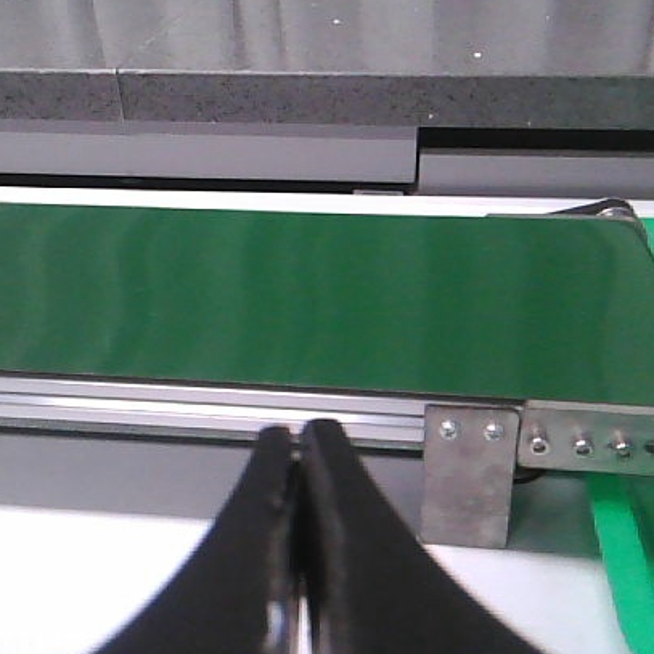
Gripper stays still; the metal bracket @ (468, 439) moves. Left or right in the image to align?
left
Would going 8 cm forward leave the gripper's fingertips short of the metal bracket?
yes
